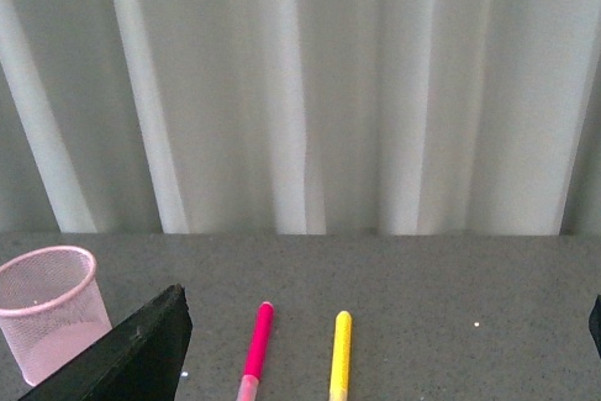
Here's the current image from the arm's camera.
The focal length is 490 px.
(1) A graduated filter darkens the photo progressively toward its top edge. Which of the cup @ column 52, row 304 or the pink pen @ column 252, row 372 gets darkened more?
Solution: the cup
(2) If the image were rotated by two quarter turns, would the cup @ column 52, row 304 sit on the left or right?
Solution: right
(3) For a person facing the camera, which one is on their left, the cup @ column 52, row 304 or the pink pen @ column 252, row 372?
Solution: the pink pen
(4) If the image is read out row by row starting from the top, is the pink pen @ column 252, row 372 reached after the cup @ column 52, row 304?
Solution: yes
